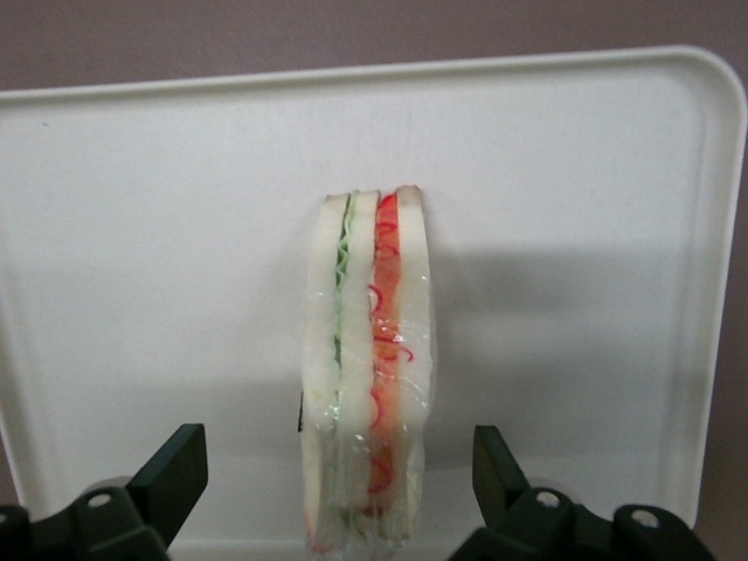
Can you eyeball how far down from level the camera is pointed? 77 degrees.
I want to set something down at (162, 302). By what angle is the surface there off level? 0 degrees.
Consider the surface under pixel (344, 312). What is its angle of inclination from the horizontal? 35 degrees.
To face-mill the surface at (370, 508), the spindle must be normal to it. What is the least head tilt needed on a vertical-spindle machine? 2 degrees.
